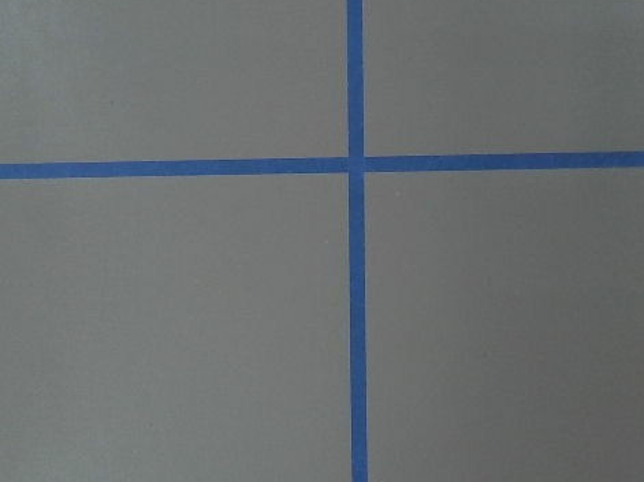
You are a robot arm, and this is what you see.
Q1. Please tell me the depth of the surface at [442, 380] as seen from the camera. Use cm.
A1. Approximately 39.5 centimeters.

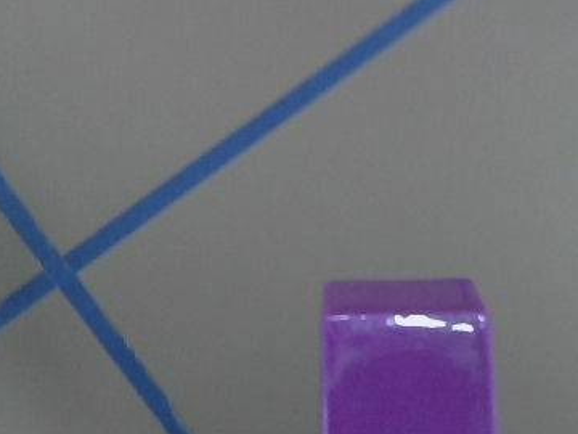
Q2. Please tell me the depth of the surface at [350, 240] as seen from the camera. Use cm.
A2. Approximately 34.3 centimeters.

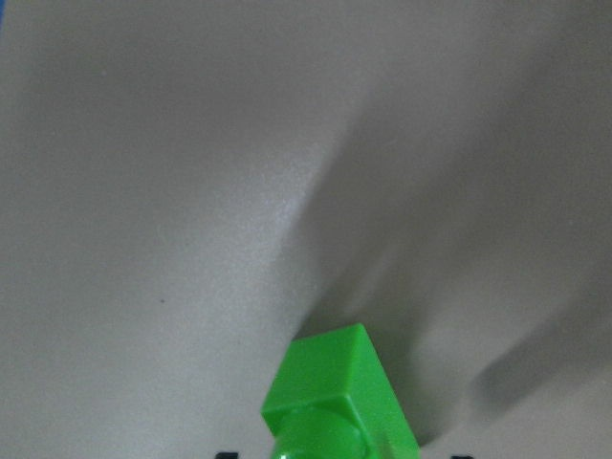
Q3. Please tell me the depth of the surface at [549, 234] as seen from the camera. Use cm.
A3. Approximately 13.7 centimeters.

